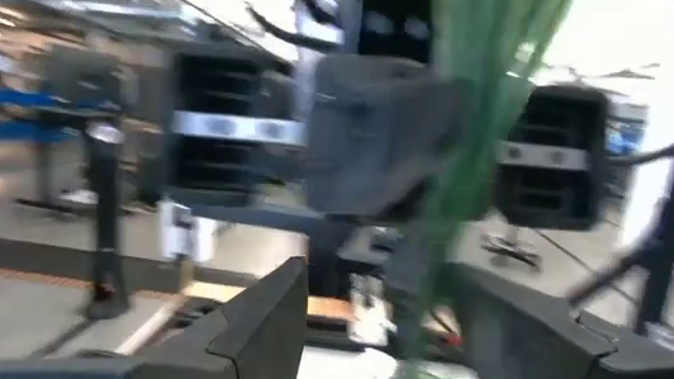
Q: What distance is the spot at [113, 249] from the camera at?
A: About 2.29 m.
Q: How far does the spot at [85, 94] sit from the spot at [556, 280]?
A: About 4.48 m.
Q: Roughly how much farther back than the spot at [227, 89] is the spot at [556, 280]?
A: About 3.21 m.
